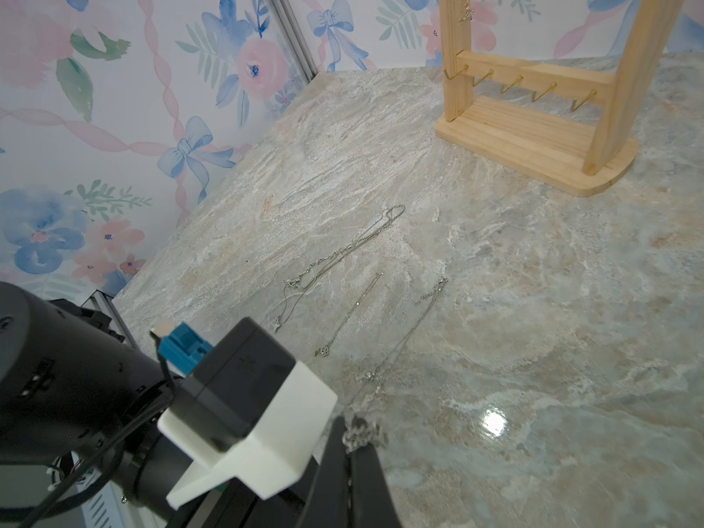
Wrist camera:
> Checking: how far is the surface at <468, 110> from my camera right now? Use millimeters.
~467 millimeters
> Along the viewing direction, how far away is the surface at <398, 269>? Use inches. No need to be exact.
~15 inches
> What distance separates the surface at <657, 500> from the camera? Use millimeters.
~200 millimeters
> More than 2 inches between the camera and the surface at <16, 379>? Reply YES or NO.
YES
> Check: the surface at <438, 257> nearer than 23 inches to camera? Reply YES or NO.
YES
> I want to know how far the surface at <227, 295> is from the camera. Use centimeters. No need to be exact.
~47 centimeters
